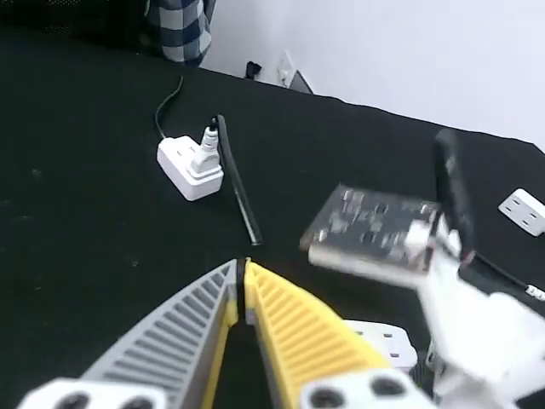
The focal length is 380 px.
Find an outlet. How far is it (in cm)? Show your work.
Location: (524, 209)
Edge pixels: (517, 225), (537, 200)
Apparent span = sqrt((537 - 517)**2 + (225 - 200)**2) = 32 px
Actual span ~ 3.6 cm
Distance from the camera = focal length * actual span / apparent span = 380 * 3.6 / 32 = 42.8 cm
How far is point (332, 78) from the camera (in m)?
1.097
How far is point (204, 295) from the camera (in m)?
0.112
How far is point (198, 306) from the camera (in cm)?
10.7
